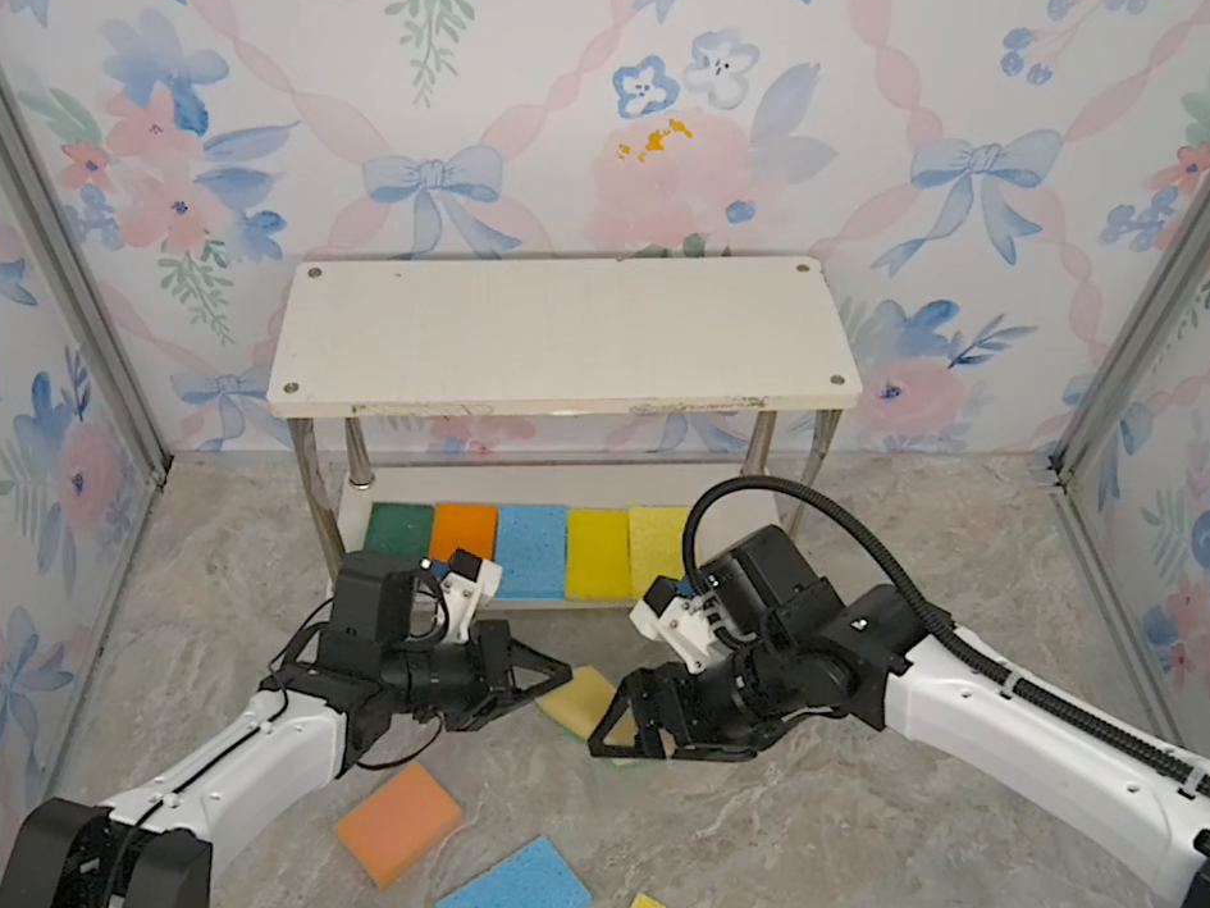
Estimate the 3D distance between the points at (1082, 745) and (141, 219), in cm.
98.6
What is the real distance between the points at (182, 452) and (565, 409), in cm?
68.3
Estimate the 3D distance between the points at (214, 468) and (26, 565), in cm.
29.0
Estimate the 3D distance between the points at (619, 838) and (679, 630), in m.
0.263
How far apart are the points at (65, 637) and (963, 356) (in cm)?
109.3
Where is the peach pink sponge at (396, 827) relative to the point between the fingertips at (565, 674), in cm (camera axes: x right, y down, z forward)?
-16.0, 15.4, 6.6
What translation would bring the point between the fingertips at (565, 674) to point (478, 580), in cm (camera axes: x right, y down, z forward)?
-7.5, -8.3, -1.7
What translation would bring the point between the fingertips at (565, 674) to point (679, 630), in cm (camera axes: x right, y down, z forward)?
9.1, -4.4, -7.6
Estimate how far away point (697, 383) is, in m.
0.807
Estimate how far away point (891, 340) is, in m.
1.131
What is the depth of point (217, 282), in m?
1.070
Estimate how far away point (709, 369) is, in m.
0.817
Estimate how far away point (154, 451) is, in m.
1.234
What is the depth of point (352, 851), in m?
0.890
